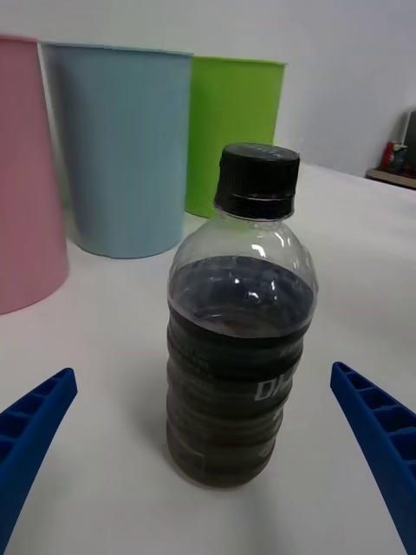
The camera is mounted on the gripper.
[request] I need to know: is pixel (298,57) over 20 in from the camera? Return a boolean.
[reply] true
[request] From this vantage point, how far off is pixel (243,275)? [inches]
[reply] 5.3 in
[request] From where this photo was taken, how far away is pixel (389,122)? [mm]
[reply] 1314 mm
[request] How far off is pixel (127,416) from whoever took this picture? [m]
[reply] 0.234 m
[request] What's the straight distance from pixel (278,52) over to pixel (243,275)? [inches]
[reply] 30.7 in
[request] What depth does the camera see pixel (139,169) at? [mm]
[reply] 373 mm
